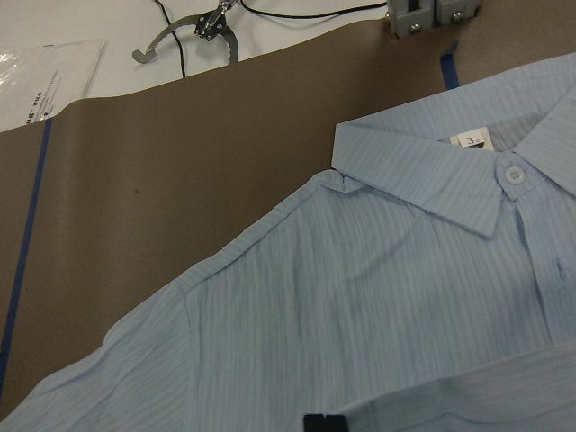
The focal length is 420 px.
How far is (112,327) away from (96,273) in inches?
2.03

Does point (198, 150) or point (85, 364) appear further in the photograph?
point (198, 150)

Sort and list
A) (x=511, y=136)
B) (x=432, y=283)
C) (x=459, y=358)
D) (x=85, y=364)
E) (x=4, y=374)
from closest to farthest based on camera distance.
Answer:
1. (x=459, y=358)
2. (x=432, y=283)
3. (x=511, y=136)
4. (x=85, y=364)
5. (x=4, y=374)

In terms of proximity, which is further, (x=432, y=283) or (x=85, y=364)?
(x=85, y=364)

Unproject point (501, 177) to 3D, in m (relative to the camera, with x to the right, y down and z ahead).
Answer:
(0.141, -0.025, 0.277)

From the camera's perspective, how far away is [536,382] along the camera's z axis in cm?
20.9

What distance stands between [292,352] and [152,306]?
0.391ft

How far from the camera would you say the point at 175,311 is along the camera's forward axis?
0.316m

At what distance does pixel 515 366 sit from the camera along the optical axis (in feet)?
0.691

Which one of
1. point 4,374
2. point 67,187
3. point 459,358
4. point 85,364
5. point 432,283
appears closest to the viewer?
point 459,358

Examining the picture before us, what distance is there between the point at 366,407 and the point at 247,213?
17.8 centimetres

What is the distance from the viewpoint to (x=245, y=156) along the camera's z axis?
1.154ft

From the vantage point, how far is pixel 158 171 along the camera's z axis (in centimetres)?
37.4

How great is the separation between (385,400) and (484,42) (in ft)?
0.899

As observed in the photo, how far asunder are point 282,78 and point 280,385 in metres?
0.253

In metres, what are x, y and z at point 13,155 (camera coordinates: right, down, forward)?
(-0.295, -0.064, 0.445)

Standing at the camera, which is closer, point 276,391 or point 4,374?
point 276,391

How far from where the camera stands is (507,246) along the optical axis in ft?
0.865

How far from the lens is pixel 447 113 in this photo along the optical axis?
307mm

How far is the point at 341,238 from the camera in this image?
297 mm

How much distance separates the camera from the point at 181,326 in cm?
31.0

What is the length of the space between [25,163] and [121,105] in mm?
120

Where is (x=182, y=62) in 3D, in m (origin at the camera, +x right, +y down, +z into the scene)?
(-0.147, -0.209, 0.571)
